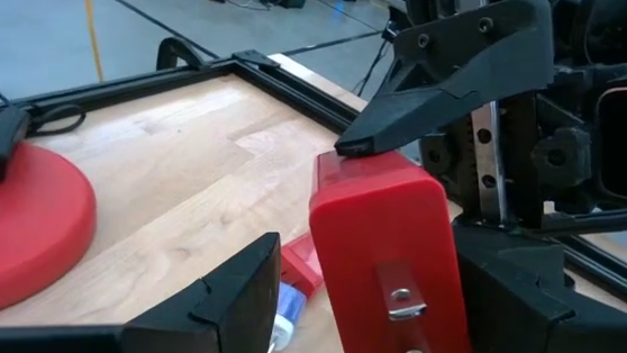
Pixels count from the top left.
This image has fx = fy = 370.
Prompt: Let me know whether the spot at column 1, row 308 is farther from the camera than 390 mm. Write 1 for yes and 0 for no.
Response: 0

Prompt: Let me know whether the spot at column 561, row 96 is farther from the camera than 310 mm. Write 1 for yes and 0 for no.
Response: 0

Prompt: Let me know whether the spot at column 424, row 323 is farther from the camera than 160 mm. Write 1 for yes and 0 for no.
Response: 0

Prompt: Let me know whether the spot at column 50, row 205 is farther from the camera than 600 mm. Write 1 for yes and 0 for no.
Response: 0

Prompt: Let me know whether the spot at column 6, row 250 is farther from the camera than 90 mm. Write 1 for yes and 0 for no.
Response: 1

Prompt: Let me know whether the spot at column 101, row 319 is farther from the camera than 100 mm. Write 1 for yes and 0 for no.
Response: 1

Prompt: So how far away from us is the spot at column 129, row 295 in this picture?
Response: 249 mm

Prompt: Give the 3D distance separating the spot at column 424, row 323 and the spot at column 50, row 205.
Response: 271 mm

